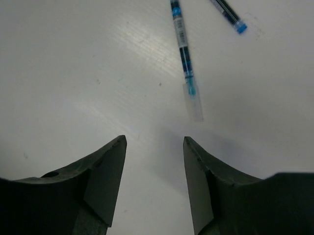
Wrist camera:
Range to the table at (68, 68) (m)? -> I'd say 0.238 metres.
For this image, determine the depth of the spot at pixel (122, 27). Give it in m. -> 0.218 metres.
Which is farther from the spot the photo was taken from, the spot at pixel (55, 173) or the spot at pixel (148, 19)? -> I think the spot at pixel (148, 19).
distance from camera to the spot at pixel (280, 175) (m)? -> About 0.034 metres from the camera.
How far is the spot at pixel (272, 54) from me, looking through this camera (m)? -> It's about 0.197 metres away.
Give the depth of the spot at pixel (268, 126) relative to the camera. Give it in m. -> 0.210 metres, roughly.
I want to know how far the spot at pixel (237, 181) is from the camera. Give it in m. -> Approximately 0.065 metres.
